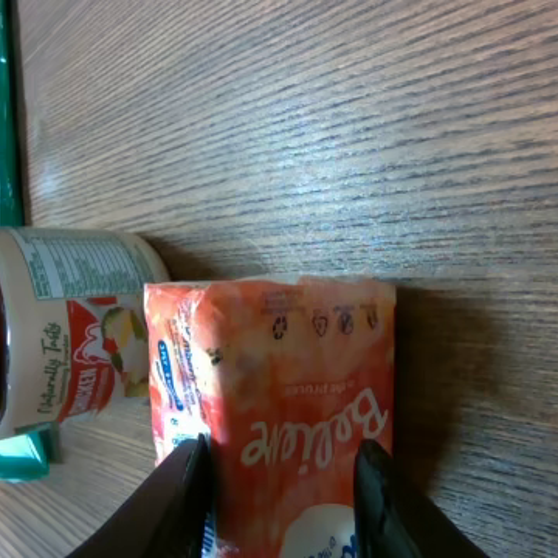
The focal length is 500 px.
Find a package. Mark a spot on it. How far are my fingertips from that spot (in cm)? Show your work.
Where the fingertips would meet: pixel (279, 462), depth ≈ 9.5 cm
Package: pixel (273, 349), depth ≈ 8.9 cm
Ahead = object depth - fingertip depth = 8.9 - 9.5 = -0.6 cm
Right of the fingertips ≈ -0.1 cm
Down from the fingertips ≈ -2.2 cm
Total distance = √(ahead² + right² + down²) = √((-0.6)² + (-0.1)² + (-2.2)²) = 2.3 cm
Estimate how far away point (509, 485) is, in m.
0.11
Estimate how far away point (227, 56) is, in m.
0.16
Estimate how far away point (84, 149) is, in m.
0.22
